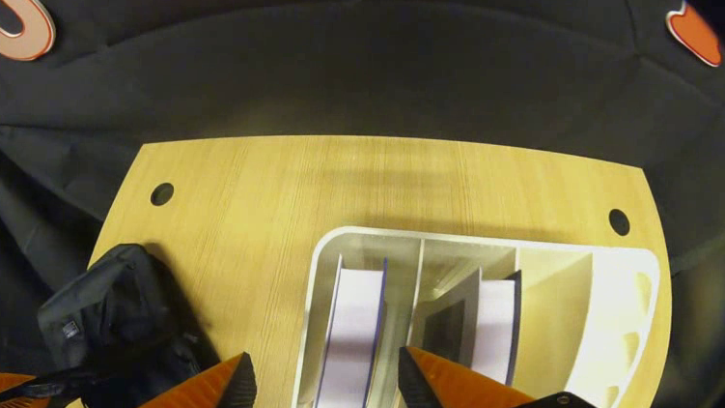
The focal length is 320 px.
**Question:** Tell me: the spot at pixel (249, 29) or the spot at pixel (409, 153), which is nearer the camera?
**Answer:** The spot at pixel (249, 29).

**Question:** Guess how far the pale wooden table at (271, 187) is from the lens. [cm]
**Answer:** 48.4 centimeters.

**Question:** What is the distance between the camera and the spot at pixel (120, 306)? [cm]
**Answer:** 30.1 centimeters.

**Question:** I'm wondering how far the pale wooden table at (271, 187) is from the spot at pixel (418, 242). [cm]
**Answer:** 31.4 centimeters.

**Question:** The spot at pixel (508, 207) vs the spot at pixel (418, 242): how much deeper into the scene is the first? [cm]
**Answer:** 19.2 centimeters.

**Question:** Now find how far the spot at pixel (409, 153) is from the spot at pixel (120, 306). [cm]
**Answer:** 51.2 centimeters.

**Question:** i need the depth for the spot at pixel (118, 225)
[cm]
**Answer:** 46.2 centimeters.

